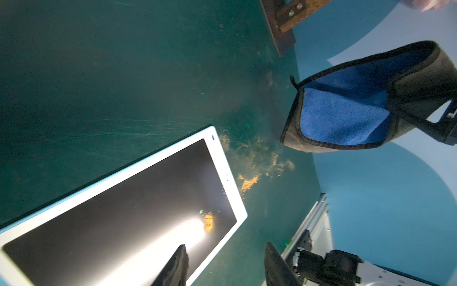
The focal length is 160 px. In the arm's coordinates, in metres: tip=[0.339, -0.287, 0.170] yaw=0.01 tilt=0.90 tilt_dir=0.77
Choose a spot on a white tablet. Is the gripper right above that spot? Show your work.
White tablet: at (105, 237)
Spot straight below the gripper: (146, 204)
Offset right in the picture ≈ -0.040 m
Offset up in the picture ≈ -0.029 m
Picture right, in the arm's axes = (cos(yaw), sin(yaw)) = (cos(0.01), sin(0.01)) = (1.000, 0.010)
Picture up, in the arm's axes = (-sin(yaw), cos(yaw)) = (-0.010, 1.000)
Move = offset right · picture right + offset up · picture up = -0.040 · (1.000, 0.010) + (-0.029) · (-0.010, 1.000) = (-0.040, -0.029) m
New position = tip + move = (0.339, -0.287) + (-0.040, -0.029) = (0.299, -0.316) m
Length of the move = √((-0.040)² + (-0.029)²) = 0.049 m
Lined up (within 0.02 m)? 0.049 ≥ 0.02, so no
